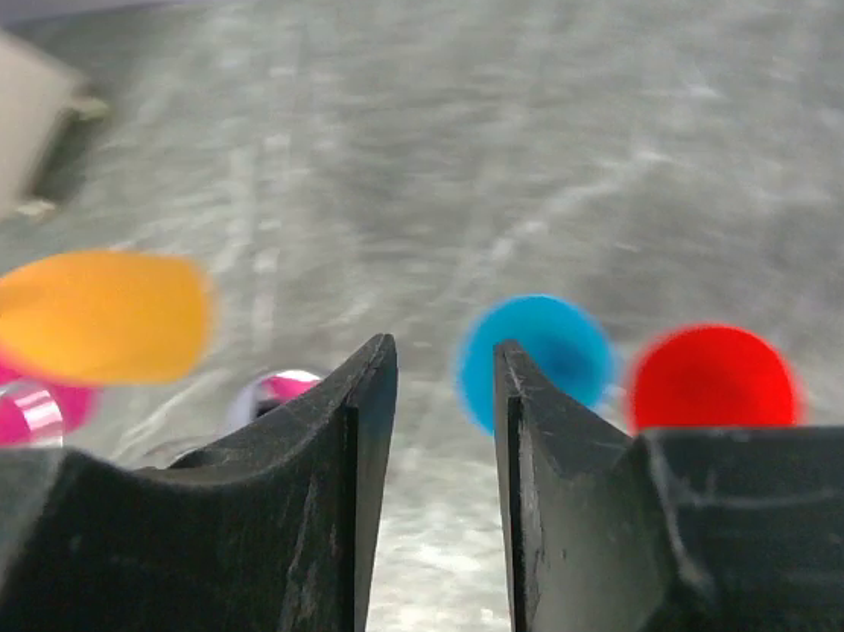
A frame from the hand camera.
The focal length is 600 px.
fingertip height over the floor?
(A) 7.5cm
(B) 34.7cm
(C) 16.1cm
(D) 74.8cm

(B) 34.7cm

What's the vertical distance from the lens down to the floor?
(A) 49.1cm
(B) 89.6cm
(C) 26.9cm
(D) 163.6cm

(A) 49.1cm

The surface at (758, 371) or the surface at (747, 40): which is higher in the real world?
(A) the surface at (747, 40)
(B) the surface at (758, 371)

(B) the surface at (758, 371)

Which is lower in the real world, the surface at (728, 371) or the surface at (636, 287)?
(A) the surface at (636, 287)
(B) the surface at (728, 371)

(A) the surface at (636, 287)

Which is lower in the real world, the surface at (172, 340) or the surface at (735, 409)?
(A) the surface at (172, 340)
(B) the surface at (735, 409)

(B) the surface at (735, 409)

